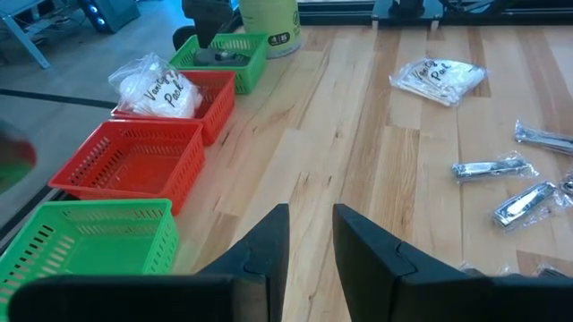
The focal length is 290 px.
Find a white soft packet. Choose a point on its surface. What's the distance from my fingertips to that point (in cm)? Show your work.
Where the fingertips would meet: pixel (315, 214), depth: about 11.0 cm
White soft packet: pixel (158, 92), depth: about 40.0 cm
Forward = object depth - fingertip depth = 40.0 - 11.0 = 29.0 cm
Right of the fingertips: about -19.1 cm
Down from the fingertips: about -11.8 cm
Straight-line distance = sqrt(forward^2 + right^2 + down^2) = sqrt(29.0^2 + (-19.1)^2 + (-11.8)^2) = 36.7 cm
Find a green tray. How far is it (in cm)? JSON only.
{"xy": [247, 44], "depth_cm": 51.5}
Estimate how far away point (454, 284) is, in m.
0.041
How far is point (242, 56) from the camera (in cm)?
51.2
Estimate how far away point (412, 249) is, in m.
0.069
